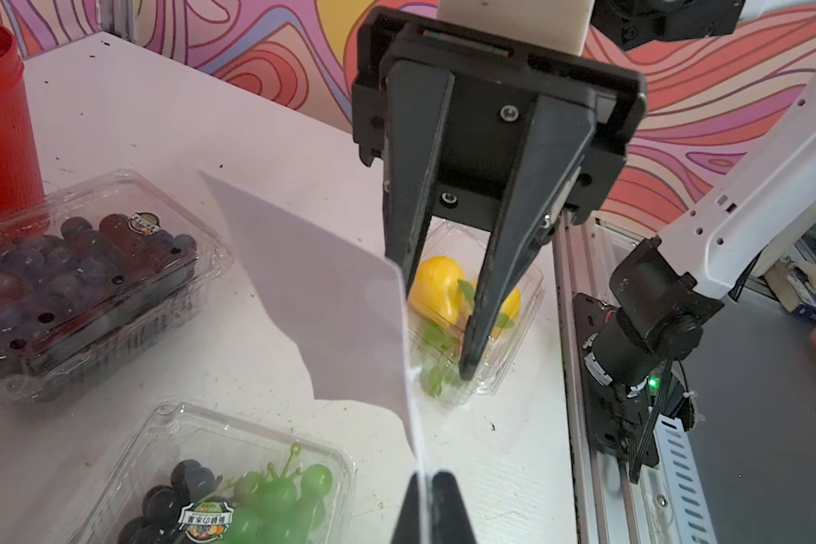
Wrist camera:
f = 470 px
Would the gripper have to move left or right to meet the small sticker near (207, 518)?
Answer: left
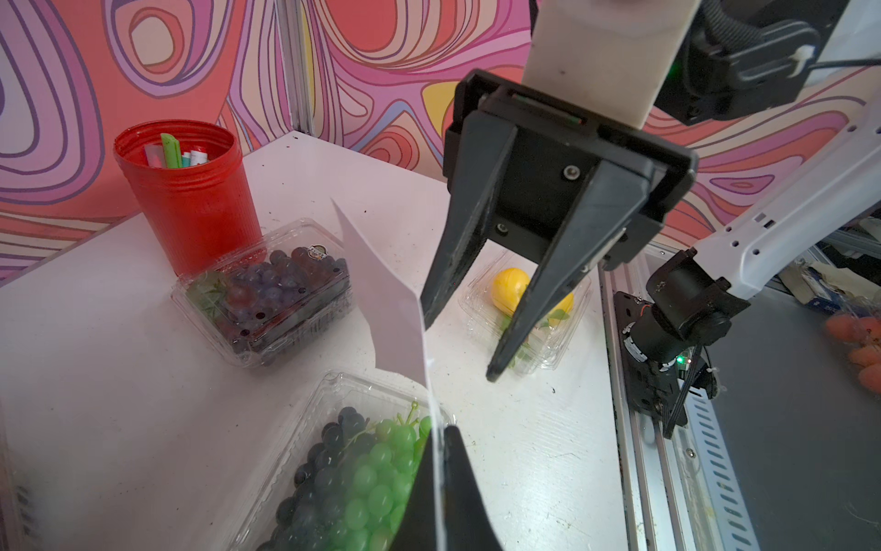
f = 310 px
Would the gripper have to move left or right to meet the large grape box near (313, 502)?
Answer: left
